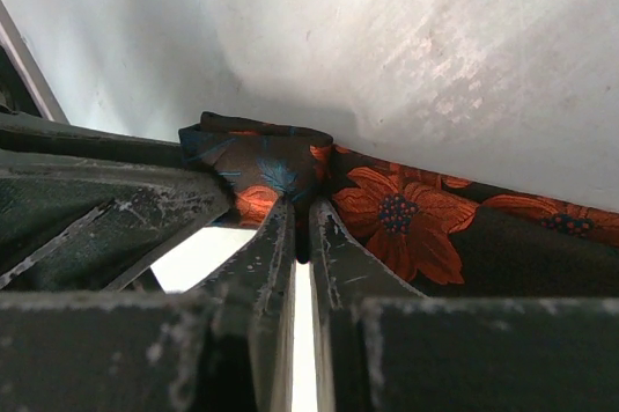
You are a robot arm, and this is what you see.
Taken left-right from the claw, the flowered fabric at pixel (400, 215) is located 2.4 cm right.
